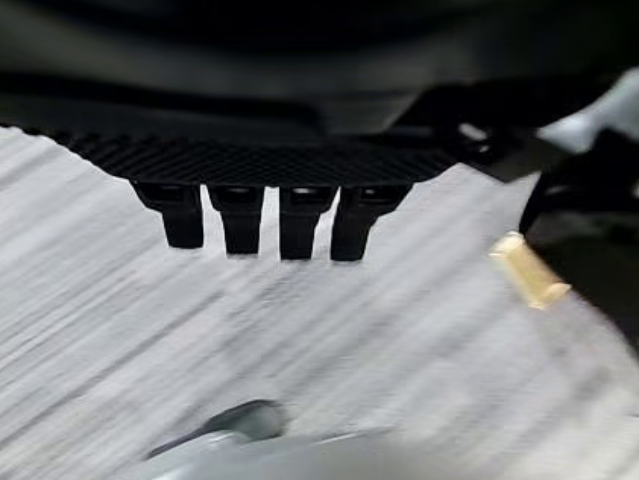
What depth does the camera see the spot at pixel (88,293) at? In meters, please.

0.567 m.

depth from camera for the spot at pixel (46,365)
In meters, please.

Estimated at 0.531 m.

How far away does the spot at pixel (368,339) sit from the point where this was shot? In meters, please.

It's 0.631 m away.

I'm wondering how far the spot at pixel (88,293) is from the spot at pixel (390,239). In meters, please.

About 0.417 m.

